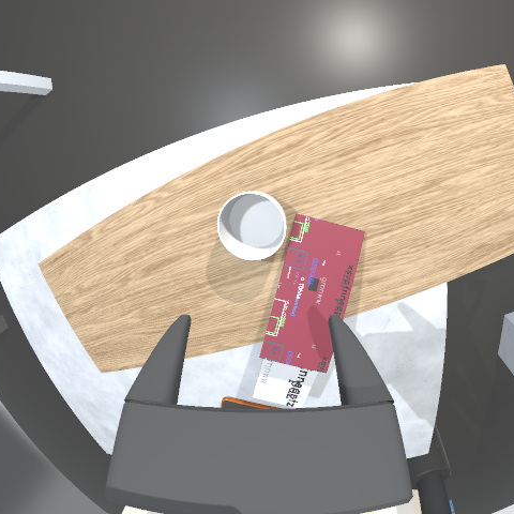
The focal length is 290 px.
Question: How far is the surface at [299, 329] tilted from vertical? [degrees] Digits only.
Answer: 70

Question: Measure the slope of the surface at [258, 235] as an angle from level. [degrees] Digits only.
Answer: 0

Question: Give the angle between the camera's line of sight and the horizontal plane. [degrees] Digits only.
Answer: 69

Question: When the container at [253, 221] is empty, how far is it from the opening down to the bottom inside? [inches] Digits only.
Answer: 1

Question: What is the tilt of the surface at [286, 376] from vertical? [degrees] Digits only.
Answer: 90

